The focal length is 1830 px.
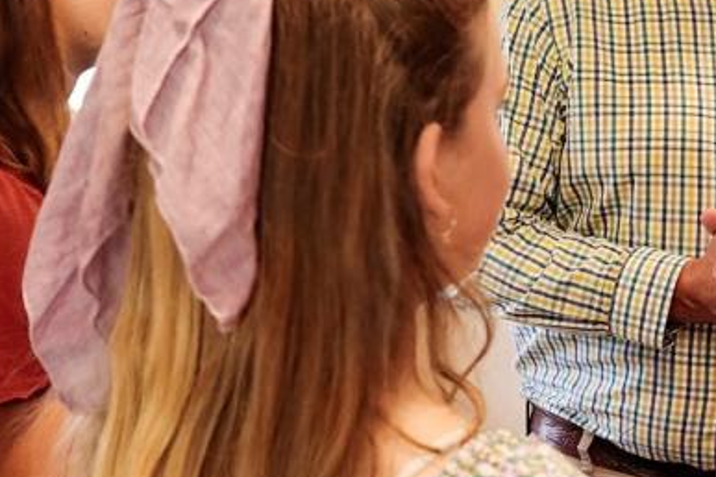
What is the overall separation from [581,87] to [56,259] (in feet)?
4.18

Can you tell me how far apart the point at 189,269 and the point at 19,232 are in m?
0.52

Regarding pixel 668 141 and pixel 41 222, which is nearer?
pixel 41 222

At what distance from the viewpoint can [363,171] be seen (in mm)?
1056

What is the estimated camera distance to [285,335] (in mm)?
1067

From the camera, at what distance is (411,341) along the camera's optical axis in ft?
3.62

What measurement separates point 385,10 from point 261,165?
11 cm

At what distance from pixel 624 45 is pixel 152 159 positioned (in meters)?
1.37

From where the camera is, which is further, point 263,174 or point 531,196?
point 531,196

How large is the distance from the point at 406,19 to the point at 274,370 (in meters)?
0.22

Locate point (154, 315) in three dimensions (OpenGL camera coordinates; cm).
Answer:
(-12, -5, -111)

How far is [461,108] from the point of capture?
3.58 ft

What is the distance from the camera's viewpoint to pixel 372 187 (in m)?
1.06

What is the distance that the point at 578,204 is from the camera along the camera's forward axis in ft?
7.65

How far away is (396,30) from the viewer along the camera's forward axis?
1054 mm

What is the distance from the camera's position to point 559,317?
2.24m

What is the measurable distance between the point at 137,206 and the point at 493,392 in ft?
5.97

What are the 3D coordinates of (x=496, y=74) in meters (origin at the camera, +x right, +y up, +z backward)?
(0.09, 0.10, -1.12)

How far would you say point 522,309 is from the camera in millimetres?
2265

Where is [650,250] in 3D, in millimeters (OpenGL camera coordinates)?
(354, -15, -2211)

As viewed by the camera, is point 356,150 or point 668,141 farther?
point 668,141
